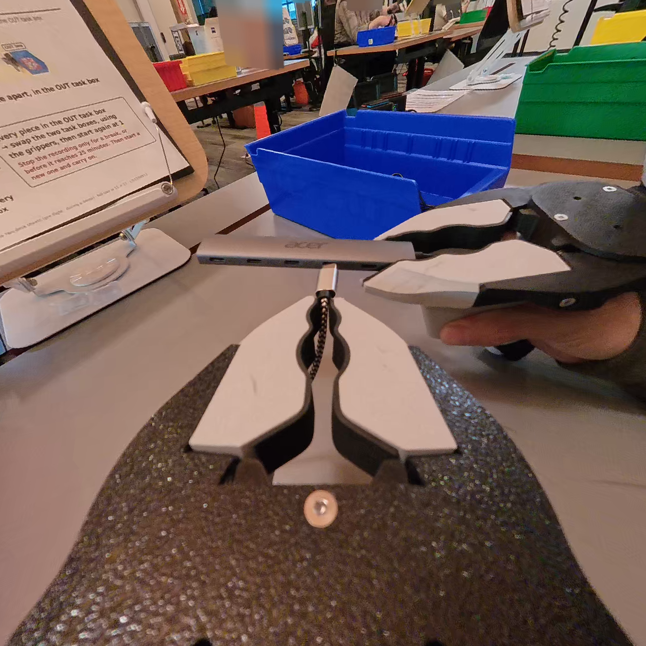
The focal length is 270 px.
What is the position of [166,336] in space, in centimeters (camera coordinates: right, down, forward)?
(-16.8, 1.5, 29.0)

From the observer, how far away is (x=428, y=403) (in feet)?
0.242

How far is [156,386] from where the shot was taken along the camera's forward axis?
24.8cm

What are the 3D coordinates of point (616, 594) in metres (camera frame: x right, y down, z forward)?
(0.142, 0.131, 0.131)

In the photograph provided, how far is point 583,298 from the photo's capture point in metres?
0.119

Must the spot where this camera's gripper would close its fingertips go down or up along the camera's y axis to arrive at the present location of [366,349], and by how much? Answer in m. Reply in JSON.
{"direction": "down", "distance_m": 0.020}

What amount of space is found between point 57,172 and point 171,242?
17.6cm

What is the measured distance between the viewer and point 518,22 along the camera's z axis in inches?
27.57

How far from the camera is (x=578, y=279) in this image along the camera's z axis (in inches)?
4.67

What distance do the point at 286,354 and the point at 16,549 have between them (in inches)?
9.56

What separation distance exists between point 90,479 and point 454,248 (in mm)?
300

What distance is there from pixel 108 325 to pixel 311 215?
0.288m

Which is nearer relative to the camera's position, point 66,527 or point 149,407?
point 66,527

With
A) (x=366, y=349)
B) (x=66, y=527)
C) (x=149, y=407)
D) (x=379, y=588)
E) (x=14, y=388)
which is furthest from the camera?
(x=14, y=388)

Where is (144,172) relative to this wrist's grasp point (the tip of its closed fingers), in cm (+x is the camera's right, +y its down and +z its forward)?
(-19.1, -15.0, 14.7)

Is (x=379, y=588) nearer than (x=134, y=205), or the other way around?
(x=379, y=588)

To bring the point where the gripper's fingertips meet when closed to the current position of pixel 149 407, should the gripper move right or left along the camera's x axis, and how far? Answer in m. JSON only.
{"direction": "left", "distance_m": 0.149}

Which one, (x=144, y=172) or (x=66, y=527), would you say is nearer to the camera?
(x=66, y=527)

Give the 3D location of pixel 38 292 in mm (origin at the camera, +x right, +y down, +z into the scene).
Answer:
(-375, -41, 357)

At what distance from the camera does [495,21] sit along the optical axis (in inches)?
113.91

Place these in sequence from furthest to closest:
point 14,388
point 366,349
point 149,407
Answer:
point 14,388 → point 149,407 → point 366,349

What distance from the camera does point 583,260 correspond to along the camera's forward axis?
0.409 ft

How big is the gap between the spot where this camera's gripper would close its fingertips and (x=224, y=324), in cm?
18.3

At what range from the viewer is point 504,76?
899 millimetres

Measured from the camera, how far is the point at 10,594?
0.159 metres

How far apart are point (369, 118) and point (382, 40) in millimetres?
3018

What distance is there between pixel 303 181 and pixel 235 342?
22.1 centimetres
